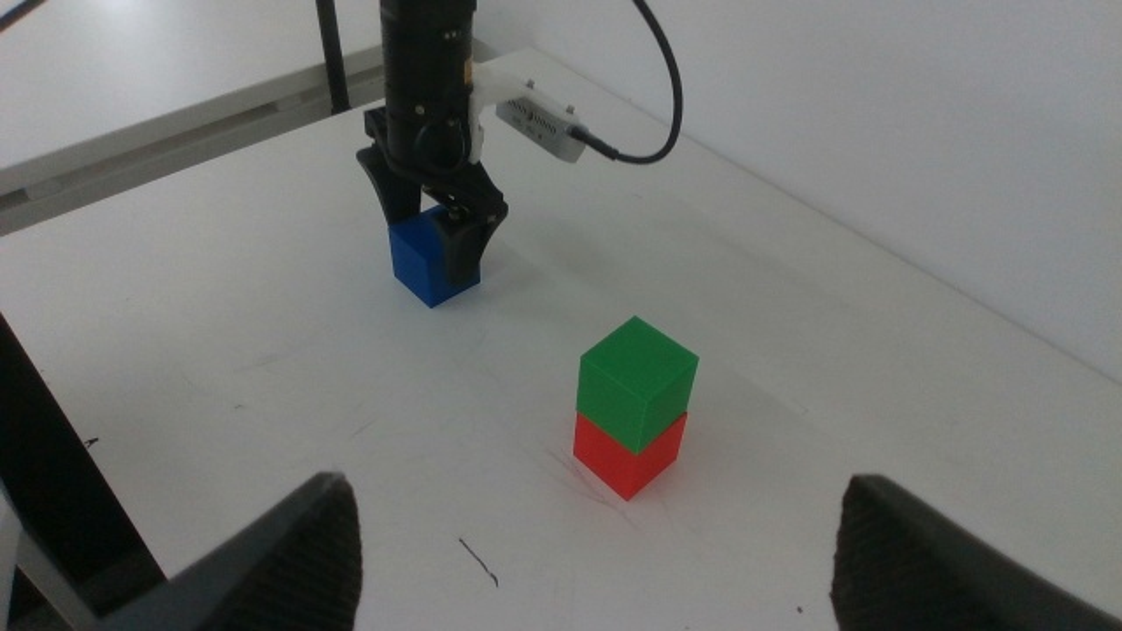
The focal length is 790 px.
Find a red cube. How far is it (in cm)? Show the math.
Location: (624, 458)
Endpoints: (575, 456), (675, 456)
Size in pixels = 675 − 575 = 100 px
Physical size ≈ 6.6 cm
Depth = focal length × physical size ÷ size in pixels = 790 × 6.6 ÷ 100 = 52.1 cm
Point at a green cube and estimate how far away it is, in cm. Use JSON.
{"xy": [639, 372], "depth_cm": 45.5}
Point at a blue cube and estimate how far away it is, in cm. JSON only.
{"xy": [421, 265], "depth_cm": 59.9}
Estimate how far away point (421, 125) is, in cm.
50.9
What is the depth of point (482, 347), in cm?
60.1
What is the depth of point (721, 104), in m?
0.77
